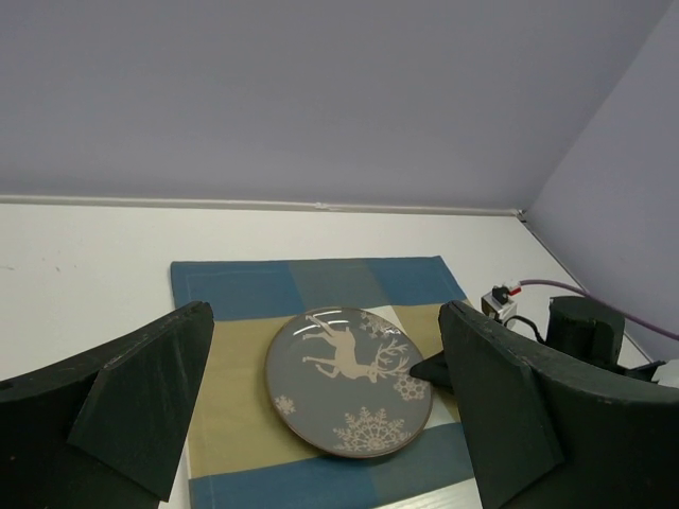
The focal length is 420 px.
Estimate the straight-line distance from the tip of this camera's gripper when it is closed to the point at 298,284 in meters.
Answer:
0.485

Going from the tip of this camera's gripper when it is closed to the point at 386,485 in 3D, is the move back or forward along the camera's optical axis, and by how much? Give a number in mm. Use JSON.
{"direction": "forward", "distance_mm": 296}

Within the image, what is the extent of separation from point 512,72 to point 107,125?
0.679m

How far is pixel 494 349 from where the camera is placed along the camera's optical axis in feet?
0.325

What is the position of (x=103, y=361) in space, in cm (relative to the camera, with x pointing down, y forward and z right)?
(2.2, 8.9, -5.2)

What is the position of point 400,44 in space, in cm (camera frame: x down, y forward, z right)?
(-33.7, 64.2, 9.0)

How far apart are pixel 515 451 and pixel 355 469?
40.7 cm

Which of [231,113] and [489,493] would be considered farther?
[231,113]

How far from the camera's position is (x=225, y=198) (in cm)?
74.5

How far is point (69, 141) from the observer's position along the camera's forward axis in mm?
595

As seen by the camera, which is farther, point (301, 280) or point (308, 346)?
point (301, 280)

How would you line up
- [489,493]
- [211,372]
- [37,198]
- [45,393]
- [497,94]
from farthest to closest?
1. [497,94]
2. [37,198]
3. [211,372]
4. [489,493]
5. [45,393]

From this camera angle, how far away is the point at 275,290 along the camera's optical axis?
2.000 feet

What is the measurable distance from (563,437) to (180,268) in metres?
0.585

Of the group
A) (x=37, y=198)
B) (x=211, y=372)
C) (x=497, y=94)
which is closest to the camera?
(x=211, y=372)

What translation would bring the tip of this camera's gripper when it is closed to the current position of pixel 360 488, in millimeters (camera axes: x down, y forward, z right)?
(225, 287, 24)

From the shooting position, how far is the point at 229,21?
1.801 ft

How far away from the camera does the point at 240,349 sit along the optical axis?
1.701ft

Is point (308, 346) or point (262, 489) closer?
point (262, 489)

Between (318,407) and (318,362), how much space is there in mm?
63

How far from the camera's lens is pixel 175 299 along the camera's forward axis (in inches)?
21.58

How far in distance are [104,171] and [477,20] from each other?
634mm

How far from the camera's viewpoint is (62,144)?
59.5cm

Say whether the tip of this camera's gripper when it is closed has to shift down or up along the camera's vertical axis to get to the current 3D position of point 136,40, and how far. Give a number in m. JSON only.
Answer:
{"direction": "up", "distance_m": 0.301}

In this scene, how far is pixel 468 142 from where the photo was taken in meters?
0.828

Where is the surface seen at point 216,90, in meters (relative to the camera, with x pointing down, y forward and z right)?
(-0.251, 0.608, -0.185)

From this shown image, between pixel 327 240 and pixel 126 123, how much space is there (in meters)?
0.356
